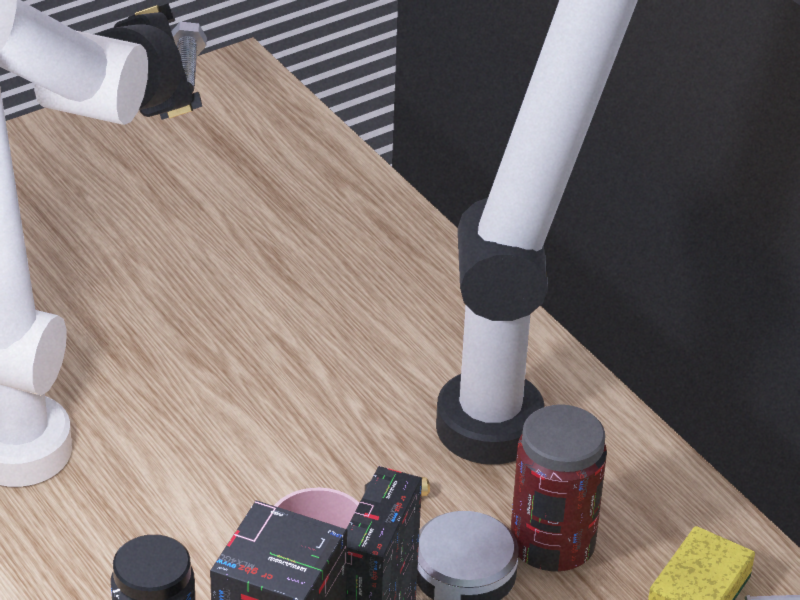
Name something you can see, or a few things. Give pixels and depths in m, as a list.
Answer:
- bolt [189, 47]: 2.185 m
- jar [558, 487]: 1.841 m

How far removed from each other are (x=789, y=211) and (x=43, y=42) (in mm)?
731

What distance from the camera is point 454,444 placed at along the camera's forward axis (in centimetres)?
200.1

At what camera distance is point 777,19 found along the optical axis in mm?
2040

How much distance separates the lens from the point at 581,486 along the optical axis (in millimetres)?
1844

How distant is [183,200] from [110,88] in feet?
1.289

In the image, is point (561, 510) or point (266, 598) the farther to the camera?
point (561, 510)

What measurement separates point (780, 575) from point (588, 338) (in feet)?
2.060

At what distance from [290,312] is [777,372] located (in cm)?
47.4

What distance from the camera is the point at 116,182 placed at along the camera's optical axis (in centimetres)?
229.2

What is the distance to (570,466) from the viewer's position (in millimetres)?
1830

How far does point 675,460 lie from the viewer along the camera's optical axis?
2.016 metres

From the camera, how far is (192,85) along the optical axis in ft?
7.056

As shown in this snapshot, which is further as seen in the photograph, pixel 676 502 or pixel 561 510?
pixel 676 502

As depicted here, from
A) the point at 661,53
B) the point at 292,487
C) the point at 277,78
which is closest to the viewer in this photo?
the point at 292,487

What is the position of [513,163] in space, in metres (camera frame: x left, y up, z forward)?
(-0.089, 0.108, 1.828)

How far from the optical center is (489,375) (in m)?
1.959

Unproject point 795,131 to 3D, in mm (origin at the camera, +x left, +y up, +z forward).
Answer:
(-353, 151, 2073)
